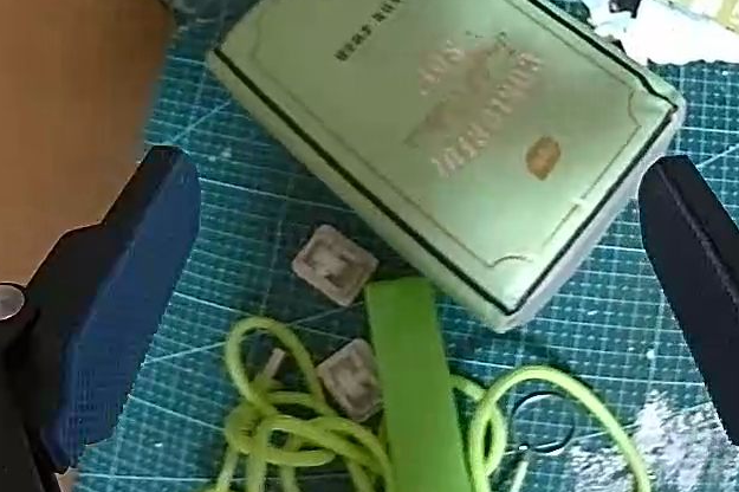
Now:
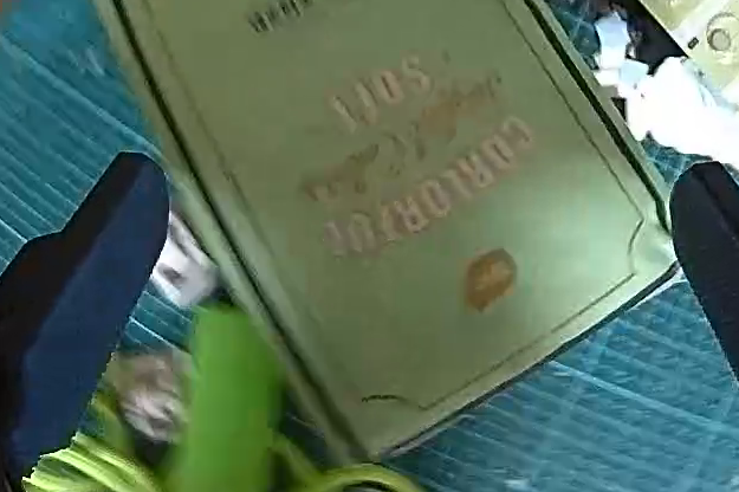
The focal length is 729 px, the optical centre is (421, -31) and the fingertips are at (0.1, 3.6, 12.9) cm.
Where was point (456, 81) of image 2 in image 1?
[480, 45]
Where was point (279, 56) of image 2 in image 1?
[362, 69]
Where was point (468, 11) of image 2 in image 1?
[473, 1]
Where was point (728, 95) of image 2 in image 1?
[696, 8]
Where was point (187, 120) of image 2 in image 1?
[317, 131]
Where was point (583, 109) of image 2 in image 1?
[568, 37]
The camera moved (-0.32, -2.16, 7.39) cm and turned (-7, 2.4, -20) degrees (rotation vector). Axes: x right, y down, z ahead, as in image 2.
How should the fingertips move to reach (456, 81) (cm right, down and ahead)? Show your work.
In image 1: (480, 45)
Lens distortion: small
With the camera's turn undone = (480, 45) rotated by (7, -2.4, 20) degrees = (436, -32)
Parallax in y = -32 - 81 = -113 px
Pixels from centre = -32 - (-31) = -1 px
Depth = (focal length * move down - pixels from centre * move ahead) / parallax = (729 * (-2.16) - (-1) * 7.39) / (-113) = (-1574.64 - (-7.39)) / (-113) = -1567.25 / (-113) = 13.9 cm
Right of the camera = (x - centre x) * depth / focal length = (456 - 421) * 13.9 / 729 = 0.7 cm
Down from the camera = (y - centre y) * depth / focal length = (81 - (-31)) * 13.9 / 729 = 2.1 cm
Offset = (right, down, depth) - fingertips = (0.7, 2.1, 13.9) - (0.1, 3.6, 12.9) = (0.6, -1.5, 1.0) cm
If I closed now, would that point be between the fingertips? maybe
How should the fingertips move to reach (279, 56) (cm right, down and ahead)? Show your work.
In image 1: (362, 69)
Lens distortion: small
With the camera's turn undone = (362, 69) rotated by (7, -2.4, 20) degrees = (317, -50)
Parallax in y = -50 - 56 = -106 px
Pixels from centre = -50 - (-31) = -19 px
Depth = (focal length * move down - pixels from centre * move ahead) / parallax = (729 * (-2.16) - (-19) * 7.39) / (-106) = (-1574.64 - (-140.41)) / (-106) = -1434.23 / (-106) = 13.5 cm
Right of the camera = (x - centre x) * depth / focal length = (279 - 421) * 13.5 / 729 = -2.6 cm
Down from the camera = (y - centre y) * depth / focal length = (56 - (-31)) * 13.5 / 729 = 1.6 cm
Offset = (right, down, depth) - fingertips = (-2.6, 1.6, 13.5) - (0.1, 3.6, 12.9) = (-2.7, -2.0, 0.6) cm
If I closed now, would that point be between the fingertips? maybe
